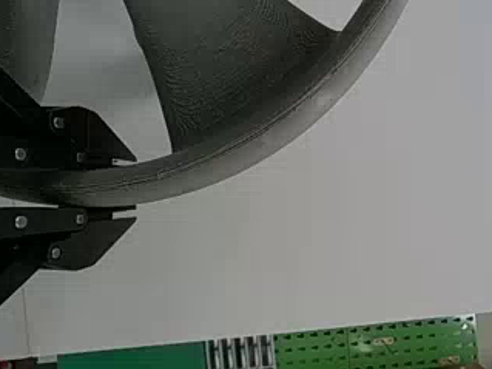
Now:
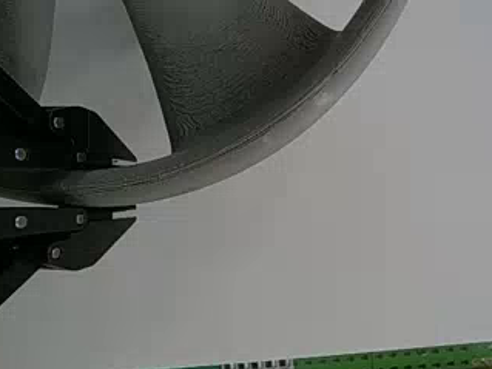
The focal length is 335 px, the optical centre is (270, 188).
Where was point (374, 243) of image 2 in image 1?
[342, 242]
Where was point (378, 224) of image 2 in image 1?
[345, 228]
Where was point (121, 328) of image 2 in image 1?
[143, 310]
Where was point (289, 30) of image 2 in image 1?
moved
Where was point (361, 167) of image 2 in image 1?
[333, 185]
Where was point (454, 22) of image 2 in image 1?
[401, 79]
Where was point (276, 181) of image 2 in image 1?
[268, 195]
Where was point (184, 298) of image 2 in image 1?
[195, 286]
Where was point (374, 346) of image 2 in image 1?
[342, 323]
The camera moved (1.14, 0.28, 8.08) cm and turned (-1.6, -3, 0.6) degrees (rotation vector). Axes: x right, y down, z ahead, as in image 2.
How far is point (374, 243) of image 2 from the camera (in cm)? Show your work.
Match in image 1: (342, 242)
Lens distortion: small
Without the rotation = (342, 242) rotated by (1.6, 3, -0.6) degrees = (361, 232)
Parallax in x = 361 − 374 = -13 px
Pixels from centre = 361 − 270 = 91 px
Depth = (focal length × move right − pixels from centre × move ahead) / parallax = (335 × 1.14 − 91 × 8.08) / (-13) = (381.9 − 735.28) / (-13) = -353.38 / (-13) = 27.2 cm
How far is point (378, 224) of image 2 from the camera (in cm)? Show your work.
Match in image 1: (345, 228)
Lens distortion: small
Without the rotation = (345, 228) rotated by (1.6, 3, -0.6) degrees = (364, 218)
Parallax in x = 364 − 378 = -14 px
Pixels from centre = 364 − 270 = 94 px
Depth = (focal length × move right − pixels from centre × move ahead) / parallax = (335 × 1.14 − 94 × 8.08) / (-14) = (381.9 − 759.52) / (-14) = -377.62 / (-14) = 27.0 cm
